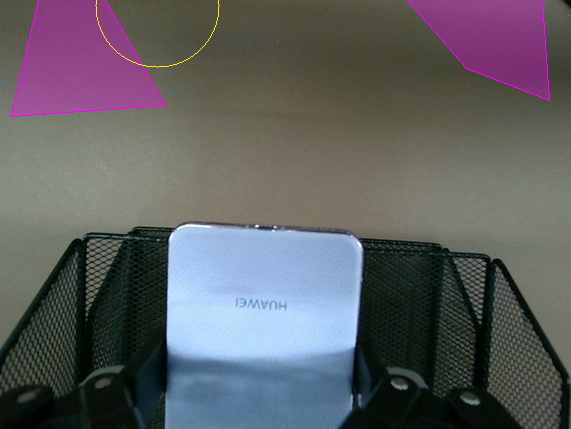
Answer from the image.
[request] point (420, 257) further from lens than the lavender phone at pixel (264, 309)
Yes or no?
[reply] Yes.
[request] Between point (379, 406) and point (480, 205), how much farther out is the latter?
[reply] About 7.1 in.
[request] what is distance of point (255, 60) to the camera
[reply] About 10.4 in.
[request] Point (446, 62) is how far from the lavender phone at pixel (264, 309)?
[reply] About 10.0 in.
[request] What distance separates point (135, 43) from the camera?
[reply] About 10.2 in.
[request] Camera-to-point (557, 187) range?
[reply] About 11.1 in.
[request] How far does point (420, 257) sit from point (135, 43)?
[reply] About 10.8 in.
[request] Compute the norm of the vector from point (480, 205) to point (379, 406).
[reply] About 9.1 in.
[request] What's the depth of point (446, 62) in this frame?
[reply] About 10.8 in.
